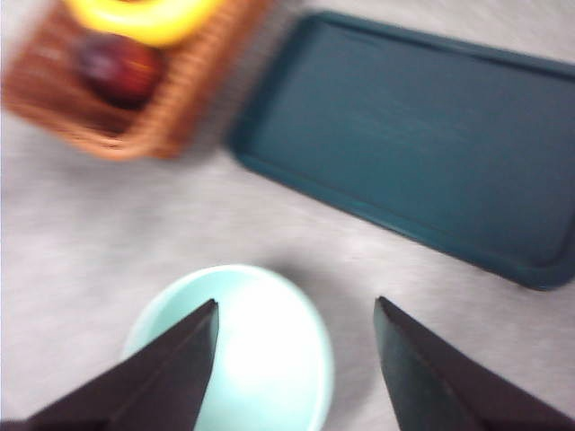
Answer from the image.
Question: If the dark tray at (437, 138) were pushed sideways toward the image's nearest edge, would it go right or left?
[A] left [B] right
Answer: B

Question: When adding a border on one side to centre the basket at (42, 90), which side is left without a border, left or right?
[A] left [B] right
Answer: B

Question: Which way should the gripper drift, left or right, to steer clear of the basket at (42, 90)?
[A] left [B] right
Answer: B

